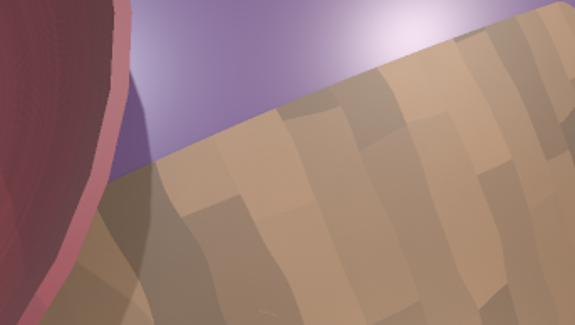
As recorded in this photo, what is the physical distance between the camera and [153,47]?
0.129m

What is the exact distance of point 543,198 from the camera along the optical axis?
16.3 centimetres

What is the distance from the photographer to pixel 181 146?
12.6 centimetres

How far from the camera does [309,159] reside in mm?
136

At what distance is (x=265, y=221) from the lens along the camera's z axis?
0.129 meters

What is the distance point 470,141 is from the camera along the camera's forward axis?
15.5cm

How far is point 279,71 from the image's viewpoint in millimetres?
139

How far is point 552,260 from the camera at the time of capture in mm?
161

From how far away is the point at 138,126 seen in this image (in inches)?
4.87
